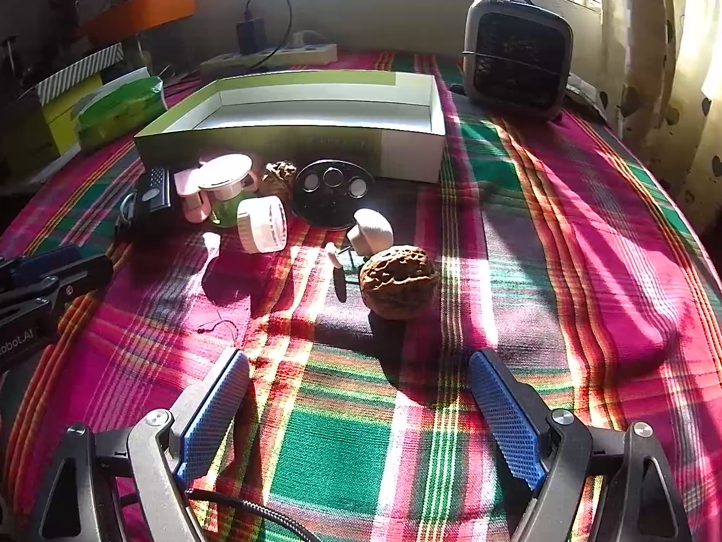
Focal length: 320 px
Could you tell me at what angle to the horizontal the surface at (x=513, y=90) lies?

around 85 deg

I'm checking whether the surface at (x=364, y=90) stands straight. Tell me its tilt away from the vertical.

around 5 deg

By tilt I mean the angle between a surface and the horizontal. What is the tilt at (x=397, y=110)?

around 3 deg

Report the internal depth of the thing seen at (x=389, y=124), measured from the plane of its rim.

around 0.034 m

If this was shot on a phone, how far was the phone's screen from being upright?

around 50 deg

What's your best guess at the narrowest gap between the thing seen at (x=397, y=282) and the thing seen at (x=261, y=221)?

around 0.050 m

